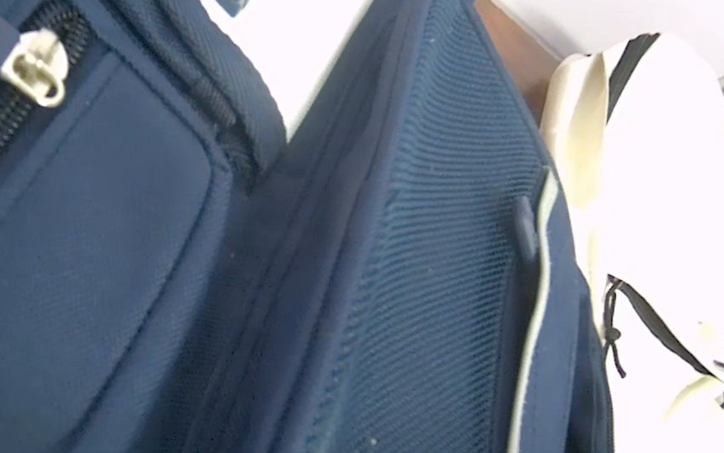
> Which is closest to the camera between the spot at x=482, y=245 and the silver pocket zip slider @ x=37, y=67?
the silver pocket zip slider @ x=37, y=67
